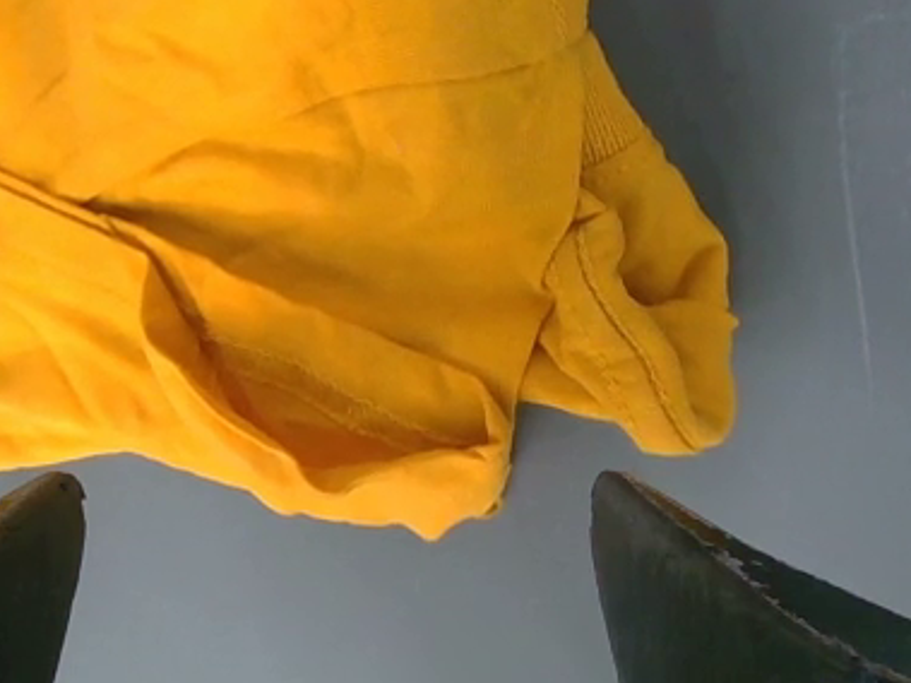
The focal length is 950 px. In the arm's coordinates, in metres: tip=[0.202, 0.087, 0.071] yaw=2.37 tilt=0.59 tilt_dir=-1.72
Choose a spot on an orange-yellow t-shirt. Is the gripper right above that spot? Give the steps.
Orange-yellow t-shirt: pixel (243, 128)
Spot straight below the gripper: (409, 395)
Offset right in the picture ≈ -0.035 m
Offset up in the picture ≈ 0.049 m
Picture right, in the arm's axes = (cos(yaw), sin(yaw)) = (cos(2.37), sin(2.37)) = (-0.717, 0.697)
Picture up, in the arm's axes = (-sin(yaw), cos(yaw)) = (-0.697, -0.717)
Move = offset right · picture right + offset up · picture up = -0.035 · (-0.717, 0.697) + 0.049 · (-0.697, -0.717) = (-0.009, -0.060) m
New position = tip + move = (0.202, 0.087) + (-0.009, -0.060) = (0.193, 0.027) m
Distance to move = √((-0.009)² + (-0.060)²) = 0.061 m
Lined up (within 0.02 m)? 0.061 ≥ 0.02, so no
